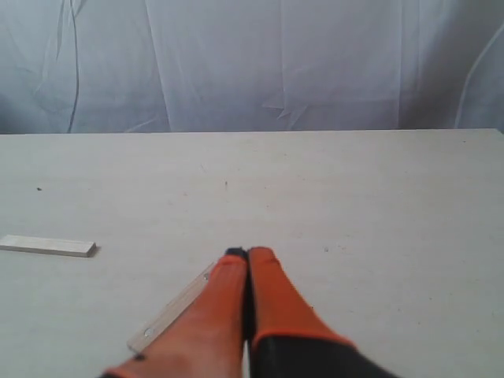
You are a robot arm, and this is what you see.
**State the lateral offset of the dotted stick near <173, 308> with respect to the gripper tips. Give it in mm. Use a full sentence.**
Lining my fingers up with the dotted stick near <173, 308> takes a sideways move of 68 mm left.

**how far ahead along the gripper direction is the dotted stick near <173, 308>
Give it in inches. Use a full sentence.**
The approach depth from the fingertips to the dotted stick near <173, 308> is about 7.6 in.

